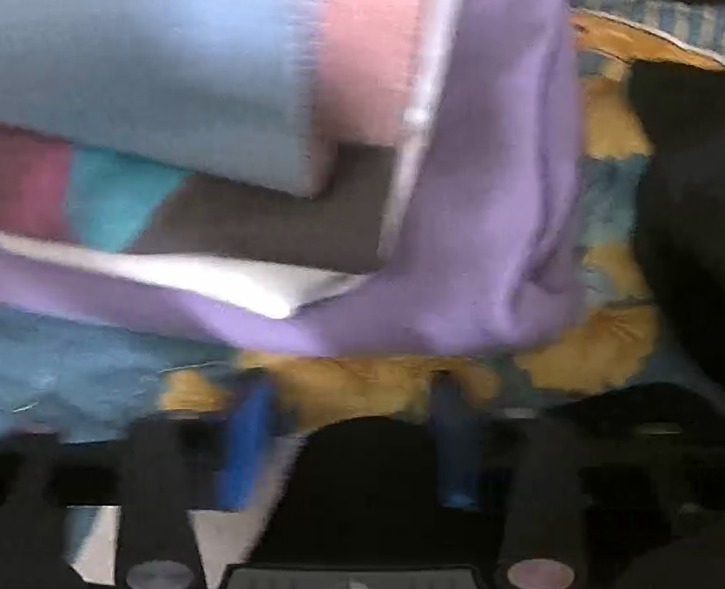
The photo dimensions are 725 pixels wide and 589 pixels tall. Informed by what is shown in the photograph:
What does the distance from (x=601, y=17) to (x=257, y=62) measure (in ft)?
0.653

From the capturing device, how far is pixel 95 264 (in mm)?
146

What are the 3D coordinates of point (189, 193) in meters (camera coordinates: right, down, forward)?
(-0.038, -0.022, 0.138)

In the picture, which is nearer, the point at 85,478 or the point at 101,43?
the point at 85,478

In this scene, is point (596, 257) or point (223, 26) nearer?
point (223, 26)

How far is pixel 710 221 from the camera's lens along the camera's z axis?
0.157 meters

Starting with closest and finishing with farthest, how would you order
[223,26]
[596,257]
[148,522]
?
1. [148,522]
2. [223,26]
3. [596,257]

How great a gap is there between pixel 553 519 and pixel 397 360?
102 mm

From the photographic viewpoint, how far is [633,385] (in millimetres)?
171

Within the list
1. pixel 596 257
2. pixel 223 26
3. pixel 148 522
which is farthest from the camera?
pixel 596 257

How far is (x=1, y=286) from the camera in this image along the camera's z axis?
0.524 feet

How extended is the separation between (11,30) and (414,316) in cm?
11.0

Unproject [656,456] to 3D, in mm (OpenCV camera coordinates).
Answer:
(40, 23, 81)

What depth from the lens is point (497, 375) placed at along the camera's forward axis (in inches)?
6.73

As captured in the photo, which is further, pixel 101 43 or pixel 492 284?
pixel 492 284

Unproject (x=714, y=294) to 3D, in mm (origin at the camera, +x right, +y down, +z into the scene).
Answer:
(94, 2, 155)

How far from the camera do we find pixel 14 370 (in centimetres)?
16.0

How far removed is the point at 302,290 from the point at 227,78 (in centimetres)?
5.6

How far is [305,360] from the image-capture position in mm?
167

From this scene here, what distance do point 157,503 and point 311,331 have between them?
0.090 metres

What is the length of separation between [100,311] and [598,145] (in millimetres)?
170

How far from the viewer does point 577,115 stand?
20.1 cm

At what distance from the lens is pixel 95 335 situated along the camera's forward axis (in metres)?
0.166
